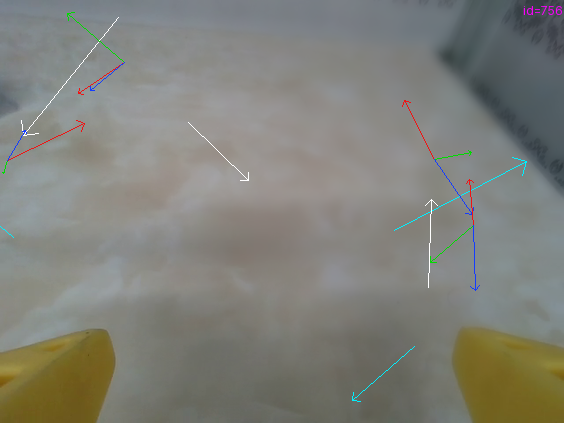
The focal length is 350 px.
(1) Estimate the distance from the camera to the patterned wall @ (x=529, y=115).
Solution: The camera is 14.8 inches from the patterned wall @ (x=529, y=115).
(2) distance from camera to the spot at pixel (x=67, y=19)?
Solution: Depth: 14.4 inches.
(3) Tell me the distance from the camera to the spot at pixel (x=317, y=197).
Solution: 8.9 inches from the camera.
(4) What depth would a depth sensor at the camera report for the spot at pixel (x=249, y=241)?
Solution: The depth is 7.6 inches.
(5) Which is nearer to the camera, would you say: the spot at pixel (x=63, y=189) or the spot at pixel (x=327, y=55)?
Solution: It looks like the spot at pixel (x=63, y=189) is nearer.
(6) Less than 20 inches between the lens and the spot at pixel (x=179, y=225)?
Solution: yes
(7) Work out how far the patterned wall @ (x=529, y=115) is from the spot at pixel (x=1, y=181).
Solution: 18.9 inches
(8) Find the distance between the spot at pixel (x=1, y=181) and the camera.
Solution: Roughly 8.0 inches.
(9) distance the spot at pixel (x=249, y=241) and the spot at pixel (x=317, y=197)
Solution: Straight line: 2.3 inches.
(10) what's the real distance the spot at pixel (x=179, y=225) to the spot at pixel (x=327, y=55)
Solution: Estimated: 10.9 inches.
